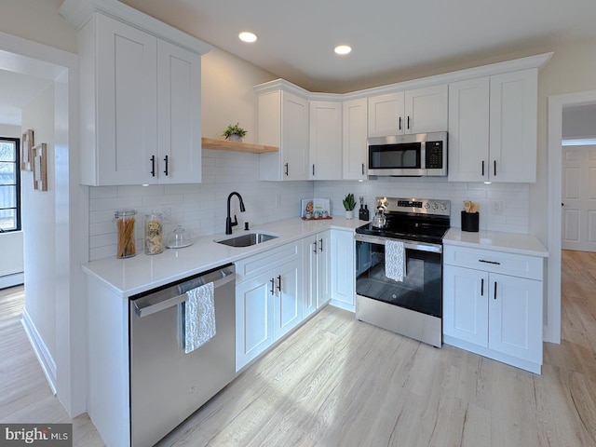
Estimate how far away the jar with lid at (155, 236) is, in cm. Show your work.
Opposite edges: (153, 212), (153, 254)
Real size: about 29.3 cm
Size in pixels = 254 - 212 = 42 px
Focal length: about 290 px
Distance from the camera = focal length * real size / size in pixels = 290 * 29.3 / 42 = 202.3 cm
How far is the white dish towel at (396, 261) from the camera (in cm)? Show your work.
Opposite edges: (395, 240), (395, 281)
Real size: about 37.4 cm
Size in pixels = 281 - 240 = 41 px
Distance from the camera = focal length * real size / size in pixels = 290 * 37.4 / 41 = 264.5 cm
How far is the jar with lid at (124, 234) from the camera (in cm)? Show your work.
Opposite edges: (125, 210), (125, 257)
Real size: about 31.3 cm
Size in pixels = 257 - 210 = 47 px
Distance from the camera = focal length * real size / size in pixels = 290 * 31.3 / 47 = 193.1 cm
